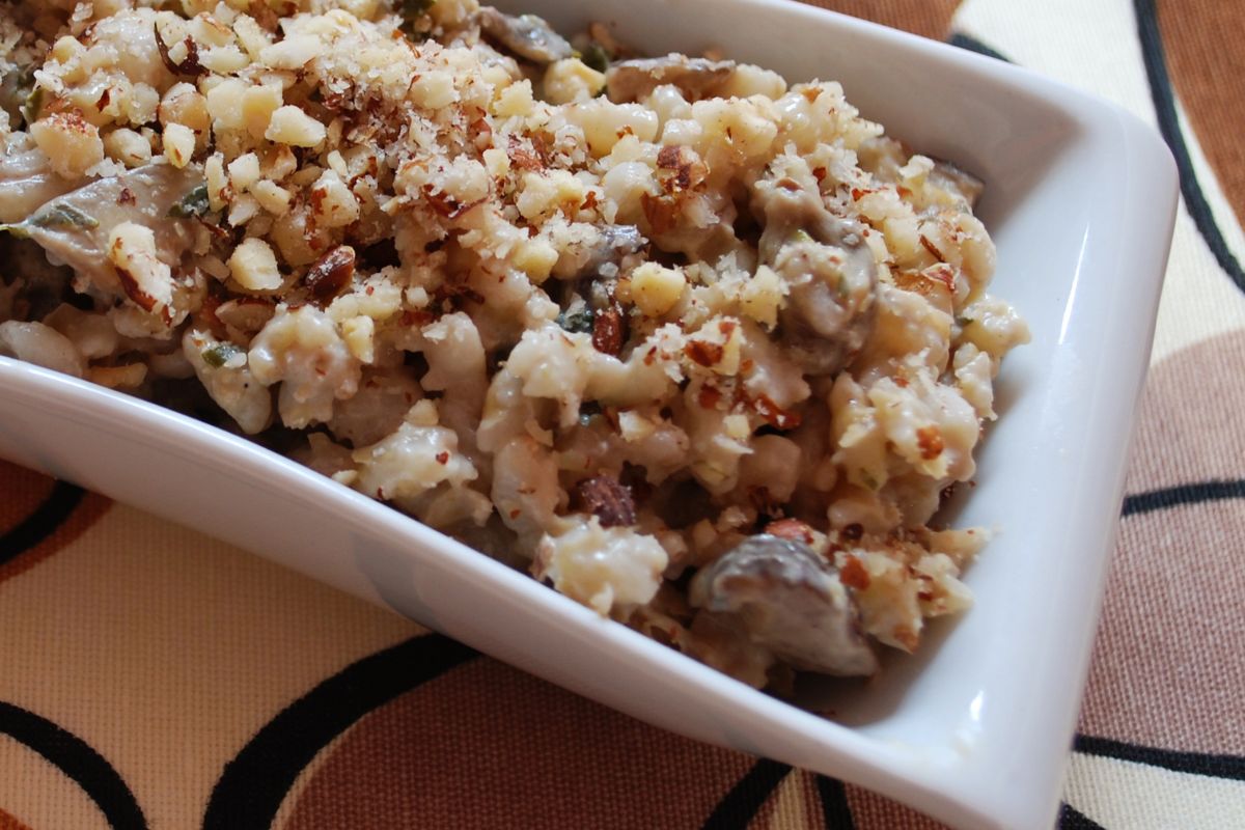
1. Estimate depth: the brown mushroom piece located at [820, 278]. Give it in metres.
0.244 m
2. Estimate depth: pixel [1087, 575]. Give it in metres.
0.235 m
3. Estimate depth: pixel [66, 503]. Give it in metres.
0.283 m
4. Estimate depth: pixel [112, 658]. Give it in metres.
0.270 m
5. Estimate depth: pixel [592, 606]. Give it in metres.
0.225 m
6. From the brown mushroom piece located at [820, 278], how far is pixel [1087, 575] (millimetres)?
55 mm
